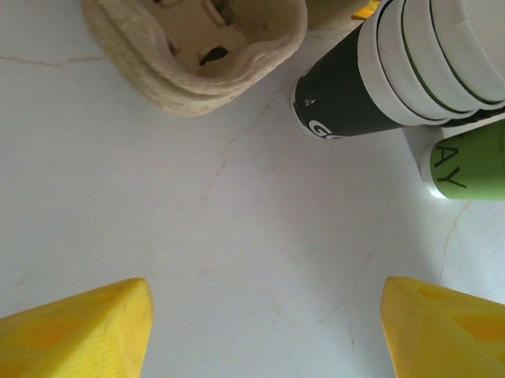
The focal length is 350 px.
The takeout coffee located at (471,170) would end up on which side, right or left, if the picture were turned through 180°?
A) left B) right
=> A
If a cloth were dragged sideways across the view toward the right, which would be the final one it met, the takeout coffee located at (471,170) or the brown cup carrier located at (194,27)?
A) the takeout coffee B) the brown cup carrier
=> A
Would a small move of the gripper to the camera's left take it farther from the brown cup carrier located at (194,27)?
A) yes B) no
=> B
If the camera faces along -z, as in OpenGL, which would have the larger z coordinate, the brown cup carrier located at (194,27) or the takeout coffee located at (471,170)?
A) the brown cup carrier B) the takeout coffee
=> A
